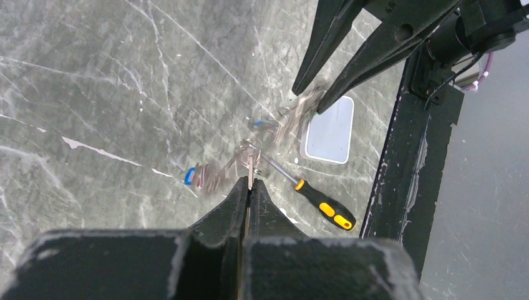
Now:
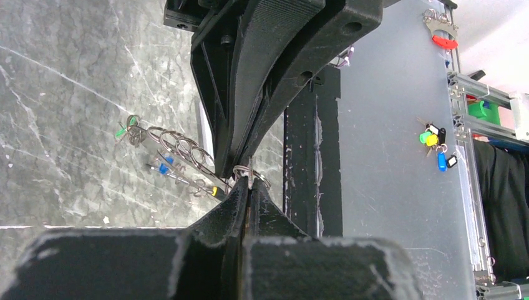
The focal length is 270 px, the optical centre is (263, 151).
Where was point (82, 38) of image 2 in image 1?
[221, 13]
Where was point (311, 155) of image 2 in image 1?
[407, 178]
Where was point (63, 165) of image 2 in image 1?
[178, 120]
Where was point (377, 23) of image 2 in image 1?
moved
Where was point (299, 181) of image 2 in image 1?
[387, 201]
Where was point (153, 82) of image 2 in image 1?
[271, 64]
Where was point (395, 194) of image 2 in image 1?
[498, 252]
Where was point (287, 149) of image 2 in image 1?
[383, 164]
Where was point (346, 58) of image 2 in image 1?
[475, 82]
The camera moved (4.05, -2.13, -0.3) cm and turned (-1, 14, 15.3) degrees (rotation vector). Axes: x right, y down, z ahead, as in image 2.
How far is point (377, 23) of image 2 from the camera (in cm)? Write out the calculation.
Match in image 1: it moved, so can't triangulate
Estimated depth ≈ 10.0 cm
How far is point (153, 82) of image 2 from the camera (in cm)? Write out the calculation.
Match in image 1: (271, 64)
Lens distortion: small
Corrected for the turn = (271, 64) rotated by (1, -14, -15.3) degrees = (180, 66)
Disparity in x = 180 − 153 = 27 px
Pixels from centre = 180 − 263 = -83 px
Depth = (focal length × move right − pixels from centre × move ahead) ÷ disparity = (270 × 4.05 − (-83) × (-0.3)) ÷ 27 = (1093.5 − 24.9) ÷ 27 = 1068.6 ÷ 27 = 39.6 cm
